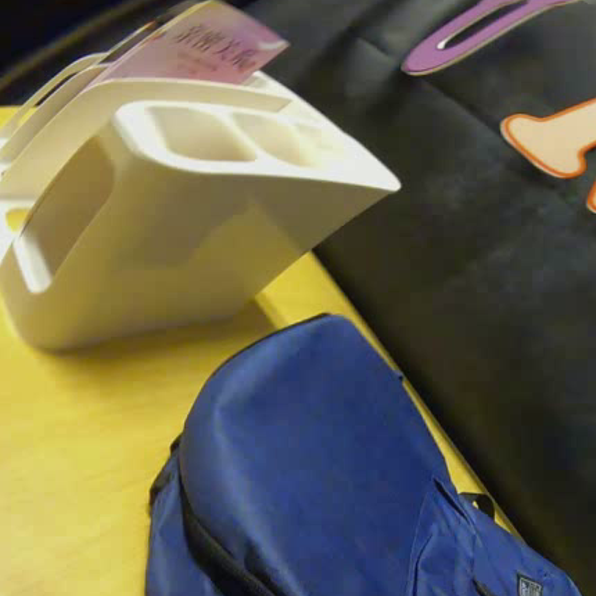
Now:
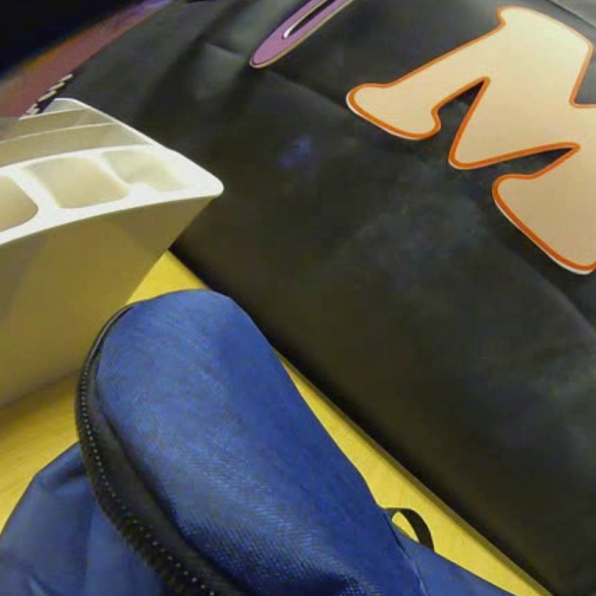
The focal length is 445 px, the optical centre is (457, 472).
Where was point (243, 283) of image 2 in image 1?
[372, 278]
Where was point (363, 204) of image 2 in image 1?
[500, 229]
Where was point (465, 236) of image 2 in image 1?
[588, 276]
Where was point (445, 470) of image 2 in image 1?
[523, 492]
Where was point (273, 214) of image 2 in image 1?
[412, 222]
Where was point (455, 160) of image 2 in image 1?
[593, 204]
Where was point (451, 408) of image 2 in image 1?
[543, 436]
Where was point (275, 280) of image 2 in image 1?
[402, 285]
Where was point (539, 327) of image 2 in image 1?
out of view
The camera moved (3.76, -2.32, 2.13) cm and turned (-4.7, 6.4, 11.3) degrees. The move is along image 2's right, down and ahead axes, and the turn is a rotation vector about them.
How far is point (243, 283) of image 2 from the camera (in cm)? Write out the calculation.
Match in image 1: (372, 278)
Lens distortion: too large to triangulate
Depth ≈ 45.5 cm
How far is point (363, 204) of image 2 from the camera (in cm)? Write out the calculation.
Match in image 1: (500, 229)
Lens distortion: too large to triangulate
Depth ≈ 40.2 cm
